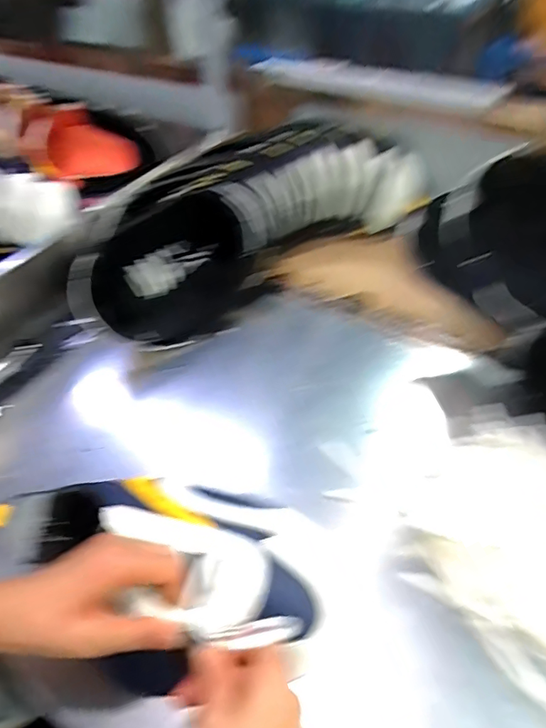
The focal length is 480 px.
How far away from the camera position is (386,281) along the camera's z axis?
662 millimetres

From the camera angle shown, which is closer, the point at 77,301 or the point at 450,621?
the point at 450,621

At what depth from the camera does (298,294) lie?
657 mm

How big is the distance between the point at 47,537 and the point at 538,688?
14.83 inches

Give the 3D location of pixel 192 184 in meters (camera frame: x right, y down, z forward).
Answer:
(-0.101, -0.225, 0.607)

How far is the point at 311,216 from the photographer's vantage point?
2.236ft

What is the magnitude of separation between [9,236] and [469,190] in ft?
2.101

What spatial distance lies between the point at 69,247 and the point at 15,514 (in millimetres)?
334

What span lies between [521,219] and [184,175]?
39.4cm

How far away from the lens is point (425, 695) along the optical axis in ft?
1.174

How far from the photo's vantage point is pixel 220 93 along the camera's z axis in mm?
801

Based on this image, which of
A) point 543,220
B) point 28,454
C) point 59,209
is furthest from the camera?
point 59,209

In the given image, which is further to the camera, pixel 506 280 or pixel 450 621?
pixel 506 280

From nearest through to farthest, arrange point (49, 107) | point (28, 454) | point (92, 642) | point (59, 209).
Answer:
point (92, 642)
point (28, 454)
point (59, 209)
point (49, 107)

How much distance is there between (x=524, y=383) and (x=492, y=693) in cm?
30.6

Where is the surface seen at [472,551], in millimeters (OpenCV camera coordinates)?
(161, 152, 392)

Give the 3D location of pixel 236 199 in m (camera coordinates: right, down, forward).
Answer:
(-0.045, -0.203, 0.599)

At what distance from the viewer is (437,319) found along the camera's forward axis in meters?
0.605

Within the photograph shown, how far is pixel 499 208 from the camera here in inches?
19.32

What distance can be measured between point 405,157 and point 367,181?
0.191 feet

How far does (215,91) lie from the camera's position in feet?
2.620

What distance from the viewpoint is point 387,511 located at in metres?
0.423
